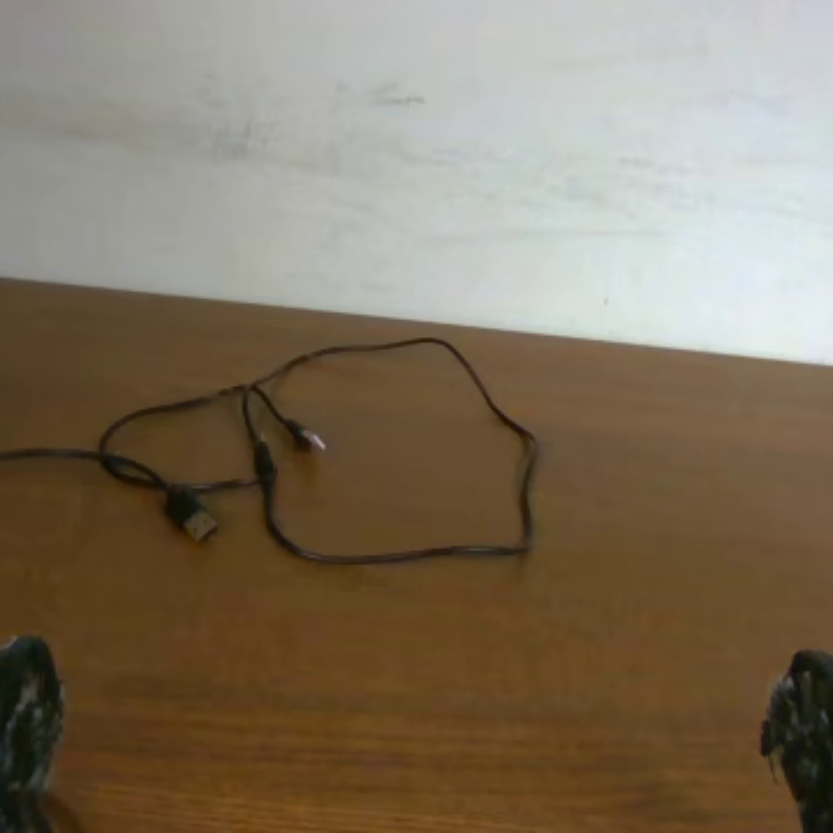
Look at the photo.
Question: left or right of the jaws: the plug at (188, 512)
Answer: Left

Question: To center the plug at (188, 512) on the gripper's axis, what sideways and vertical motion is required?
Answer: 4.9 in to the left, then 5.5 in down

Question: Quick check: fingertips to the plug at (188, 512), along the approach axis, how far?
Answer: 9.9 in

